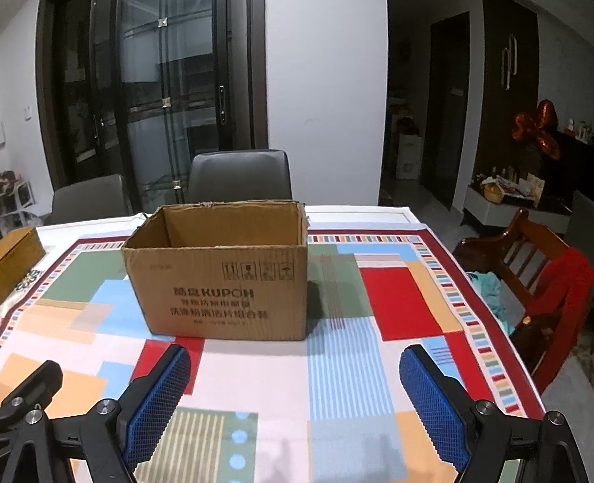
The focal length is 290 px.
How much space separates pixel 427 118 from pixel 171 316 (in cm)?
356.0

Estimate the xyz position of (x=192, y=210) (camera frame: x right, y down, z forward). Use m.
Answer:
(-0.166, -0.051, 0.438)

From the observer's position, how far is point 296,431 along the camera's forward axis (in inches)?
10.36

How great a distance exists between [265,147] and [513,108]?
7.141 feet

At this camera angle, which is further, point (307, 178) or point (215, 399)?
point (307, 178)

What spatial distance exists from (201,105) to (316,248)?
1.246 meters

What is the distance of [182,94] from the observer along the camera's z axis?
136.4cm

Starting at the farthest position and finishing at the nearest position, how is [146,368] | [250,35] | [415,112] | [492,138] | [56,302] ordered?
1. [415,112]
2. [492,138]
3. [250,35]
4. [56,302]
5. [146,368]

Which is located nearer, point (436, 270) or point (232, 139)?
point (436, 270)

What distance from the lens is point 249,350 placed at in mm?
367

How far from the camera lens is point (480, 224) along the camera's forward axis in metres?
2.138

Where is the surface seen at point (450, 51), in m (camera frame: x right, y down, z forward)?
(1.649, -2.103, 2.298)

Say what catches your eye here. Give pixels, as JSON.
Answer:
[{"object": "wooden chair", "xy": [544, 239]}]

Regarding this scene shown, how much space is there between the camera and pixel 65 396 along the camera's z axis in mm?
261

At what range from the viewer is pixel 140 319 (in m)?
0.410

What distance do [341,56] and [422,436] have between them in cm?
145.7

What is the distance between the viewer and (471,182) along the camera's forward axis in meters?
2.208

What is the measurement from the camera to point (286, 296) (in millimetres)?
336
